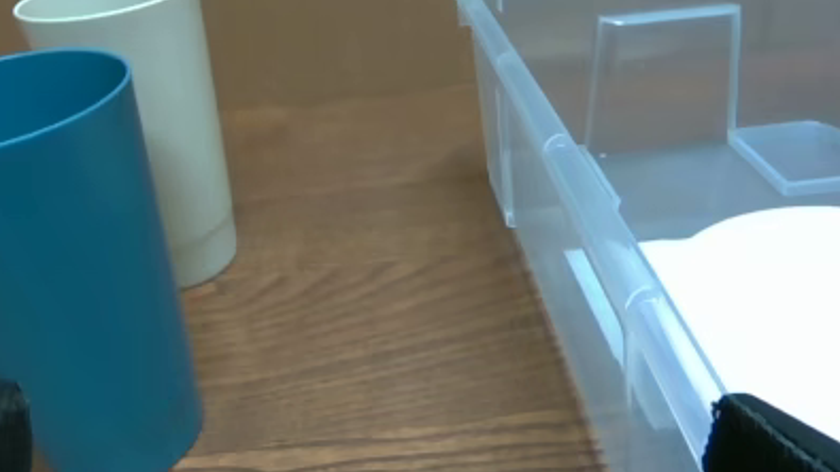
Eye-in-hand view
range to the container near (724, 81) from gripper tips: 43.6 cm
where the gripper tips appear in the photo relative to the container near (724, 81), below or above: below
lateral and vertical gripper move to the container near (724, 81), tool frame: right: 23.0 cm and down: 7.4 cm
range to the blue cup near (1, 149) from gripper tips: 15.6 cm
